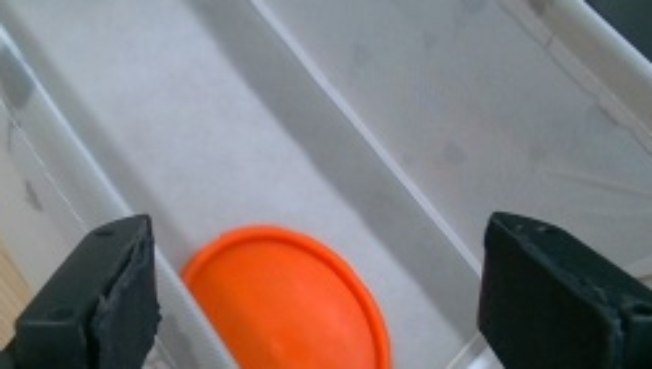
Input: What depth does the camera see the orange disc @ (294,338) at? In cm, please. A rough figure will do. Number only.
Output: 36
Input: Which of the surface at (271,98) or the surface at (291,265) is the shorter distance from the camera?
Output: surface at (291,265)
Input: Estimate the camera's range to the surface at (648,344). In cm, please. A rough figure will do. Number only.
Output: 7
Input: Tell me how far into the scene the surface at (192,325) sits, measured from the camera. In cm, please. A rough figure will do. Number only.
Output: 15
